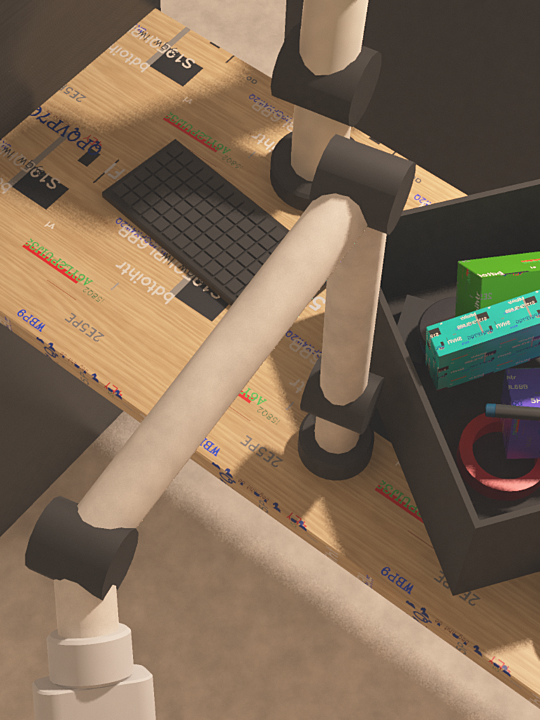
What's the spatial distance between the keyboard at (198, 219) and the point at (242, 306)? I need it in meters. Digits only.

0.65

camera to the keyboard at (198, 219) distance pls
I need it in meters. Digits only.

1.87

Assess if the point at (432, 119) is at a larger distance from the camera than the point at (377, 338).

Yep

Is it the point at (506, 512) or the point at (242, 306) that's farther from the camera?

point at (506, 512)

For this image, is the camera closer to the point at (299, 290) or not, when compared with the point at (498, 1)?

Yep

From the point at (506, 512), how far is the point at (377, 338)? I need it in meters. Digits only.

0.25

